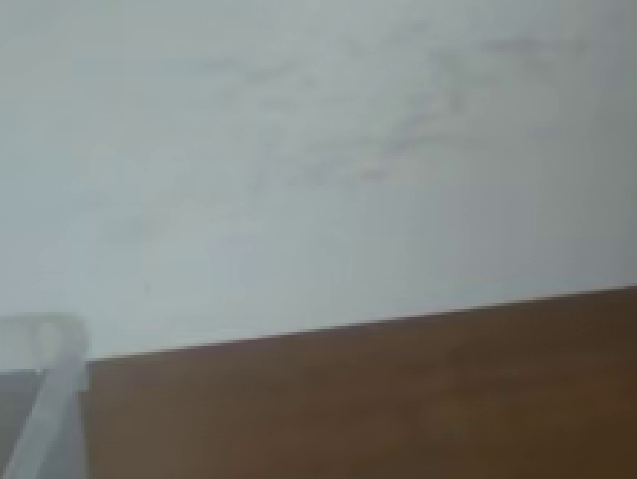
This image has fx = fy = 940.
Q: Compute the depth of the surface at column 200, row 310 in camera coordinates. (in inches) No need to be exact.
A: 27 in
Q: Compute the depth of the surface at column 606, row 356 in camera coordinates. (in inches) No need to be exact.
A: 24 in
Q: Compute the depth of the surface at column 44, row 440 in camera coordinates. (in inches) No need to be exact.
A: 14 in
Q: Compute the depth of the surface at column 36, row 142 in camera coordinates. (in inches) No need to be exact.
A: 24 in
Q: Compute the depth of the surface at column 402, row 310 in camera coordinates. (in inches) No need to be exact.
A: 27 in
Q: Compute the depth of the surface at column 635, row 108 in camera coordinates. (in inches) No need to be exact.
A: 25 in
